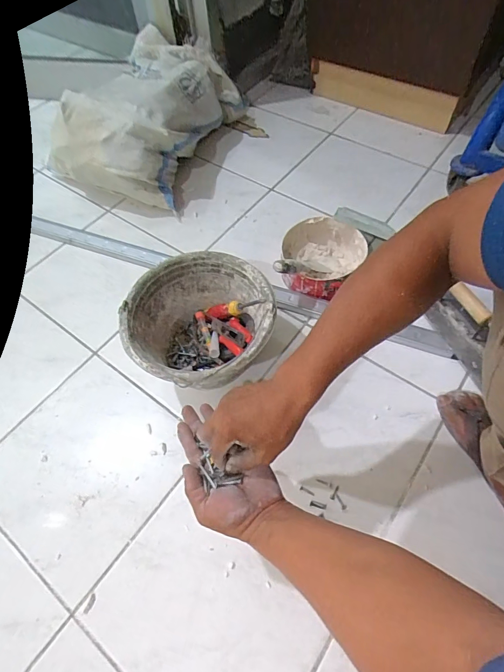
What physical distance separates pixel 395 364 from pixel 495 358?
32.6cm

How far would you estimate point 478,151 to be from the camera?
30.98 inches

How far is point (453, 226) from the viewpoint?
34.4 centimetres

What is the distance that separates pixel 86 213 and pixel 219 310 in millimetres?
480

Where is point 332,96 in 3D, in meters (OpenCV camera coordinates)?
(0.232, -0.689, 1.095)

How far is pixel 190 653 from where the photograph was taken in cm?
49.8

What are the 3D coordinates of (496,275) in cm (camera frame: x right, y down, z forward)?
(19.4, -4.8, 30.2)

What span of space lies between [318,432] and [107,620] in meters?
0.400

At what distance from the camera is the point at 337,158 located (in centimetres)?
99.5

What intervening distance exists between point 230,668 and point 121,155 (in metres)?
0.914

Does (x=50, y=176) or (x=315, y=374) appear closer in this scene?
(x=315, y=374)

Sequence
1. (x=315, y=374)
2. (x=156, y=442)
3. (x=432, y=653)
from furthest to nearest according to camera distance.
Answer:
(x=156, y=442) → (x=315, y=374) → (x=432, y=653)

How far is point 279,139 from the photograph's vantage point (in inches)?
41.62

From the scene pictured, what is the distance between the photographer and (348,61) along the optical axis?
1010 millimetres

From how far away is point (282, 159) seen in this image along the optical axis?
1.032 m

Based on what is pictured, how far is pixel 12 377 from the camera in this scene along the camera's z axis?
0.715 meters

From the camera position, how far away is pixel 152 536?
0.564 metres

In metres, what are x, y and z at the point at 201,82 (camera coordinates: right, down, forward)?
(-0.123, -0.609, 0.916)

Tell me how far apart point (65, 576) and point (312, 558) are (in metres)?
0.402

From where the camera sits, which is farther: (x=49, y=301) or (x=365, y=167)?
(x=365, y=167)

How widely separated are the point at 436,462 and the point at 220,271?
1.558 ft

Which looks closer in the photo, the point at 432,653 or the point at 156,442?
the point at 432,653

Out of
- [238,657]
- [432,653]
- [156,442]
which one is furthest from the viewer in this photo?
[156,442]
